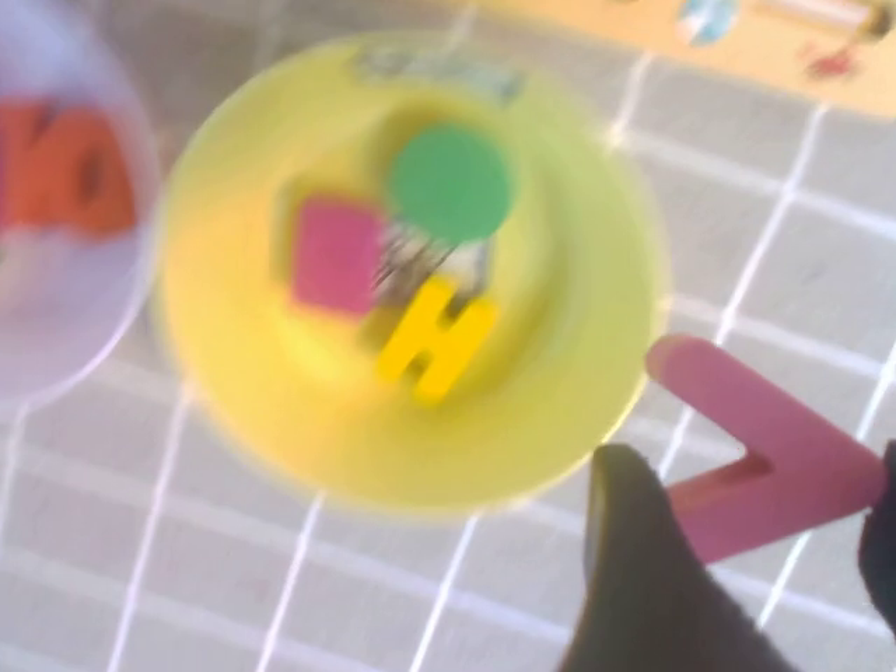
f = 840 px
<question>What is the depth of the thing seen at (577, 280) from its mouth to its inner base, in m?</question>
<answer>0.042 m.</answer>
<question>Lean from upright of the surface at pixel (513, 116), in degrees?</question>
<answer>17 degrees.</answer>
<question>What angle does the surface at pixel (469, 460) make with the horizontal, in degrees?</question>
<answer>73 degrees.</answer>
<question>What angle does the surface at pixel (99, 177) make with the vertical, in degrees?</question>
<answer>82 degrees.</answer>
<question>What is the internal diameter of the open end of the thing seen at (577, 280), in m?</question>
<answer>0.113 m.</answer>
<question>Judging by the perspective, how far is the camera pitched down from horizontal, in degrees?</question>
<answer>74 degrees.</answer>
